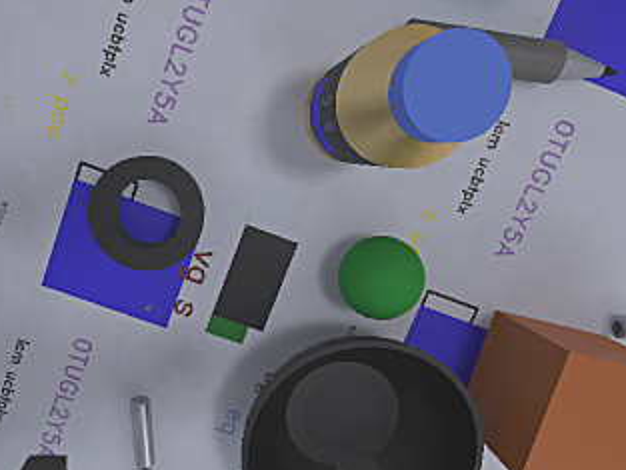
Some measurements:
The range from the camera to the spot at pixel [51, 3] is 240 mm.
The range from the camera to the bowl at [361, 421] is 294 mm.
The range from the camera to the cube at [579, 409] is 248 mm.
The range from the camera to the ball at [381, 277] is 247 mm.
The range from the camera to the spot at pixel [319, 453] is 293 mm.
